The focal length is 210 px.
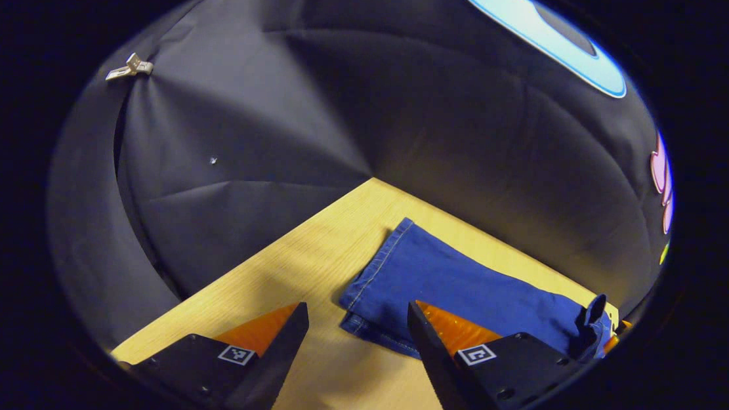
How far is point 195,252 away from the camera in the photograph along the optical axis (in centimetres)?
30.4

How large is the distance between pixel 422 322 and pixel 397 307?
69 mm

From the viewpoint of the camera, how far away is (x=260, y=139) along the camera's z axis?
32.6cm

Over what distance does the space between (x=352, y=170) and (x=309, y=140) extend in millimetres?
110

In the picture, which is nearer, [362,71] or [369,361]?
[369,361]

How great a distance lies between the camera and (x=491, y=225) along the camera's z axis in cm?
34.5

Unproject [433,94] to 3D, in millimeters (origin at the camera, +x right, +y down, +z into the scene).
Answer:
(97, -177, 246)

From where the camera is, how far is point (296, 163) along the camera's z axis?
1.239 ft

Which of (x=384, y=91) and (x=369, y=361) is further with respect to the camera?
(x=384, y=91)

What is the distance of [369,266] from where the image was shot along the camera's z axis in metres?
0.215

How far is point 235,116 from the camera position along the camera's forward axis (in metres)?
0.282

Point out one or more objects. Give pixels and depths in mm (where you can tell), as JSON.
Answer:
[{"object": "cuffs", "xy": [373, 292], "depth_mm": 183}, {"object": "small pale clip", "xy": [130, 68]}]

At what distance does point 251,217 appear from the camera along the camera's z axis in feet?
1.204

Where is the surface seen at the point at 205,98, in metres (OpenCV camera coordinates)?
(-0.271, -0.212, 0.237)

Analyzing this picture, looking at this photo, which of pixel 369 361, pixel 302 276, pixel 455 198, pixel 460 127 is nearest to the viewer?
pixel 369 361

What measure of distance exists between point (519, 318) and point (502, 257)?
14.4cm

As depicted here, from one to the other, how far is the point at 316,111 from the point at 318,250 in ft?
0.899

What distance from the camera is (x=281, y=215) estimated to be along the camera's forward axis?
391 millimetres
